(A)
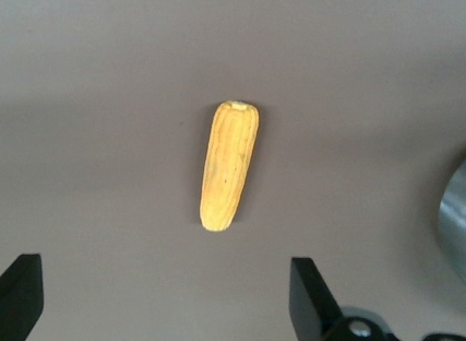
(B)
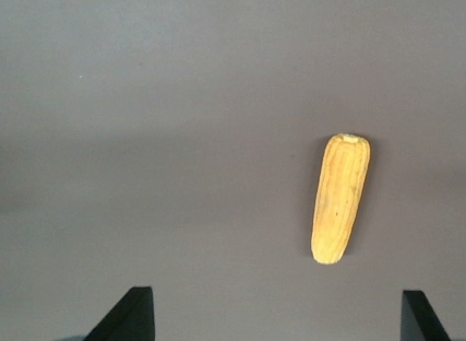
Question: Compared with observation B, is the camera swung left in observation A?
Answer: no

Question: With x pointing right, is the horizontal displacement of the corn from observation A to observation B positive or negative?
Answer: positive

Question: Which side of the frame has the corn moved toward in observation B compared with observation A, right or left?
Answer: right

